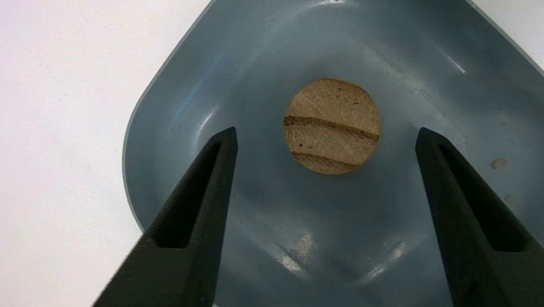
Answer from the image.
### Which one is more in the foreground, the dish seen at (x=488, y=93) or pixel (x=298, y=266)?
The dish seen at (x=488, y=93)

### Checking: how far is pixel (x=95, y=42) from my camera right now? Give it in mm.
155 mm

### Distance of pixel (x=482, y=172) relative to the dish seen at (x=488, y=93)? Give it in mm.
29 mm

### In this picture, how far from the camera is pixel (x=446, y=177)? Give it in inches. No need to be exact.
4 in

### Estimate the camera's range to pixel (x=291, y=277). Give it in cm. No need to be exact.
15 cm

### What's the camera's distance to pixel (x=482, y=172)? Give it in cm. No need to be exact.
13 cm

